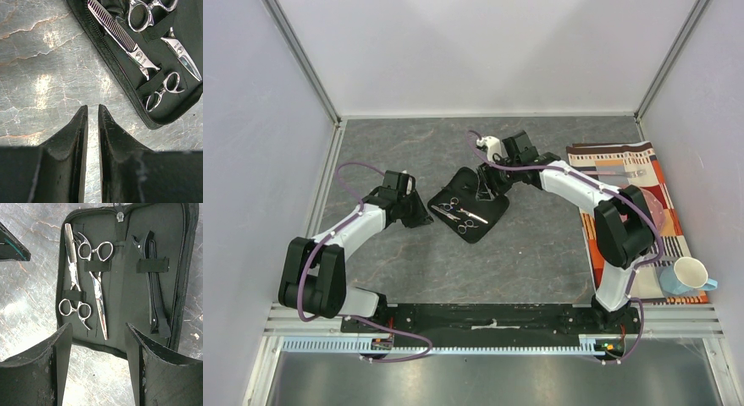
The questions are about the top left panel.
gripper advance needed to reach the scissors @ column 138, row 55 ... 6.1 cm.
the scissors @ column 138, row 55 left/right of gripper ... Right.
